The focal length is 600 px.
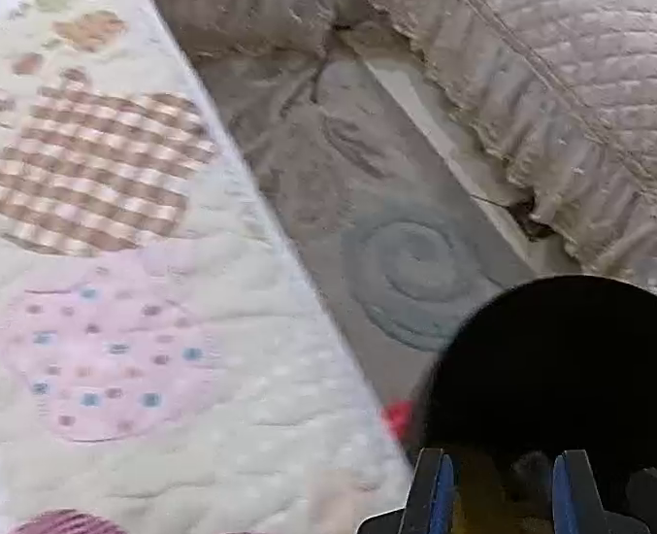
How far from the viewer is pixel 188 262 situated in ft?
0.878

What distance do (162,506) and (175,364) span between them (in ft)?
0.190

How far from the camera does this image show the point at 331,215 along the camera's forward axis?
0.916 meters

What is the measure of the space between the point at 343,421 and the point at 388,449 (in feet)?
0.072

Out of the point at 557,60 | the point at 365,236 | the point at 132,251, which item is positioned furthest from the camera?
the point at 365,236

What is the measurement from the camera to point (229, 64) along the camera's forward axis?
1080 mm

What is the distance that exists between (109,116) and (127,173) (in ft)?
0.149

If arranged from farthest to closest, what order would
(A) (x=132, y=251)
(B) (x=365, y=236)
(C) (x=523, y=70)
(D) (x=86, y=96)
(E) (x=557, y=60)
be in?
(B) (x=365, y=236) > (C) (x=523, y=70) > (E) (x=557, y=60) > (D) (x=86, y=96) > (A) (x=132, y=251)

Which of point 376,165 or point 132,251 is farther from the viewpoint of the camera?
point 376,165

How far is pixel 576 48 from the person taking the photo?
0.702 m

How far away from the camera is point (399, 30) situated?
1.082 m

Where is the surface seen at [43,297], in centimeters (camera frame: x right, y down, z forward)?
(-13.3, 1.0, 25.4)

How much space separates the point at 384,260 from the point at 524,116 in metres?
0.297

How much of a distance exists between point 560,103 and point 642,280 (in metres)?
0.269

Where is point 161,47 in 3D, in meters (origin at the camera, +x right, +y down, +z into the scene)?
(-0.113, -0.138, 0.356)

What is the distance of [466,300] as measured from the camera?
848mm

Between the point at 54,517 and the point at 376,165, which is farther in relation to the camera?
the point at 376,165

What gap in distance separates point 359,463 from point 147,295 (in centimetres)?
11.6

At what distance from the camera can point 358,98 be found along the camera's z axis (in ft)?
3.484

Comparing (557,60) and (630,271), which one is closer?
(630,271)

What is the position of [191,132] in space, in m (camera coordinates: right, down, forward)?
(-0.076, -0.072, 0.313)

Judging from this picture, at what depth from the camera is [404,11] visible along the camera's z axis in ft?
3.436

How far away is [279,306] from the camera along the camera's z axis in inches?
10.36
